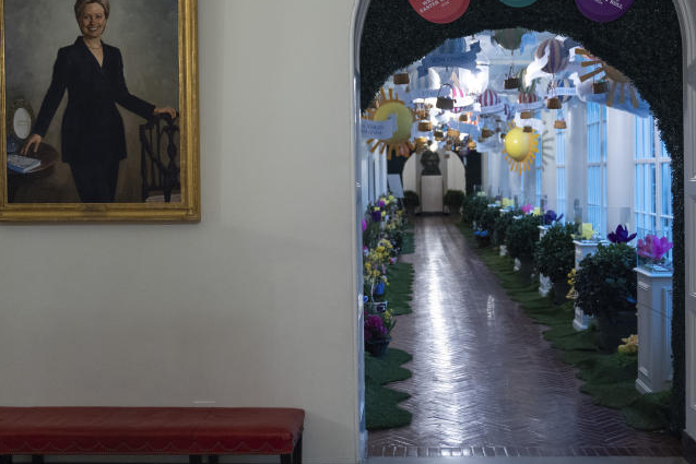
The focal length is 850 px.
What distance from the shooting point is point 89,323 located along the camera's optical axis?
487 cm

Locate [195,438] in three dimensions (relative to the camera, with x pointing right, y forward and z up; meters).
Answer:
(-0.75, 4.28, -1.01)

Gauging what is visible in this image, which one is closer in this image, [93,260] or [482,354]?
[93,260]

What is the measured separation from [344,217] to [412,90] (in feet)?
19.2

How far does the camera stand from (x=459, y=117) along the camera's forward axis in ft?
57.8

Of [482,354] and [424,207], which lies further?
[424,207]

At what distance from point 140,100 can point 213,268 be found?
1.01 meters

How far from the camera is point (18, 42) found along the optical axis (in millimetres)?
4720

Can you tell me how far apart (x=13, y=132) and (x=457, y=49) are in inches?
156

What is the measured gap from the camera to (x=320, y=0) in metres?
4.66

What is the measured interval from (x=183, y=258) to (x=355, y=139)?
1174 millimetres

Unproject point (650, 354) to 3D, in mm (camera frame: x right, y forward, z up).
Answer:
(2387, 6717, -963)

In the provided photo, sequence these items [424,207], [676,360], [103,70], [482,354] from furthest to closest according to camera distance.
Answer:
[424,207]
[482,354]
[676,360]
[103,70]

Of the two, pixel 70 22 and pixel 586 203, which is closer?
pixel 70 22

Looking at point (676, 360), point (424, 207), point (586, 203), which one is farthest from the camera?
point (424, 207)

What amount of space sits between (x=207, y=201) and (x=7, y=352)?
142 cm

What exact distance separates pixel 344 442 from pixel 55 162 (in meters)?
2.23

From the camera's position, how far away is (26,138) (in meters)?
4.74

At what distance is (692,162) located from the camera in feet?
16.7

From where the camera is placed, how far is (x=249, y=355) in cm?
480

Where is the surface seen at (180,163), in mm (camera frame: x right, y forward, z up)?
(-920, 4714, 381)

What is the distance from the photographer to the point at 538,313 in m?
11.3

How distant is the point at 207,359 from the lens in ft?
15.8
